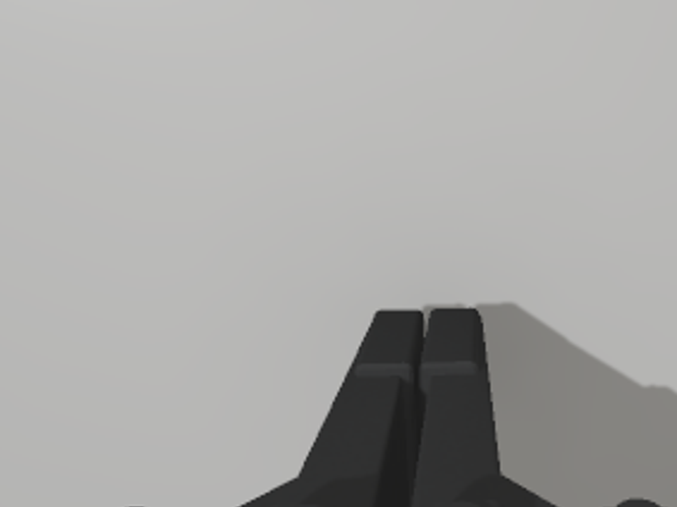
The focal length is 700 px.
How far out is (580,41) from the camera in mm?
101

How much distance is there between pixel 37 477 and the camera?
0.142m

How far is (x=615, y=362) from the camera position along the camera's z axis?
11.8 cm

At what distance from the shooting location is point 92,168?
120 mm

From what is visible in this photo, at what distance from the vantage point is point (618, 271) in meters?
0.113

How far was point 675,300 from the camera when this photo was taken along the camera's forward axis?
0.370 ft
